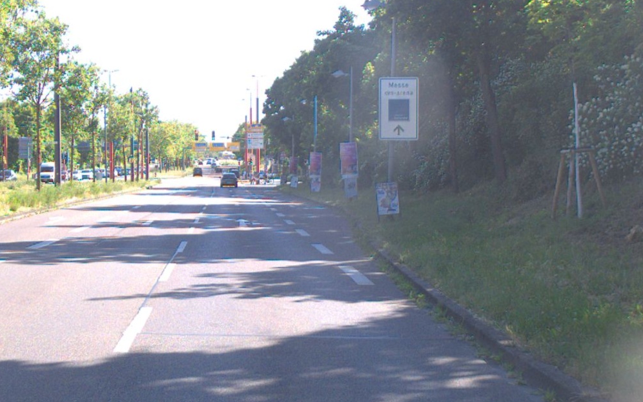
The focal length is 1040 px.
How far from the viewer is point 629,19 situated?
74.0 ft

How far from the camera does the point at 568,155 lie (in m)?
23.0

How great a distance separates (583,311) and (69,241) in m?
14.7

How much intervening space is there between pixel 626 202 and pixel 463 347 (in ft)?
32.7

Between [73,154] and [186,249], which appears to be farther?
[73,154]

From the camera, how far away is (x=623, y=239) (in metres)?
15.5

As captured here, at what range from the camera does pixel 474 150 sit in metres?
45.3

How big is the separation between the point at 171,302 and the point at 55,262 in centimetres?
557

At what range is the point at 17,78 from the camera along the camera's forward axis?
140ft

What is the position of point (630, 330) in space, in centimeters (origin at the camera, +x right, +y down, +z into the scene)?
(262, 105, 923)

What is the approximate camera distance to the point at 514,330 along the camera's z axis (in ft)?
31.1

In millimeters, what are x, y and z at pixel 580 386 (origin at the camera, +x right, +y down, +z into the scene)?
(1748, 1195, 7308)

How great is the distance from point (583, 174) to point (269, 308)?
41.7ft

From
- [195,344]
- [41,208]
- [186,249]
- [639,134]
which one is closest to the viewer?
[195,344]

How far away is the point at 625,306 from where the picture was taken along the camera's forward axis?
10215 millimetres

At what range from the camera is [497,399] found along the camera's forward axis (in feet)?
24.3

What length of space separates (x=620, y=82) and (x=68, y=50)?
27806mm

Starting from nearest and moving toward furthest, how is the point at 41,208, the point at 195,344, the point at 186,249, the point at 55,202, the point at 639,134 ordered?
1. the point at 195,344
2. the point at 639,134
3. the point at 186,249
4. the point at 41,208
5. the point at 55,202

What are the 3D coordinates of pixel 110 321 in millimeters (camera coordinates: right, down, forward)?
(-2163, 1175, 10576)

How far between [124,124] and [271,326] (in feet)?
214

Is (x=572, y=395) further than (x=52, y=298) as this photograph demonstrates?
No

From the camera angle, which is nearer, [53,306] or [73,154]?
[53,306]

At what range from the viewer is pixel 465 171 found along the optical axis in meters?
42.7
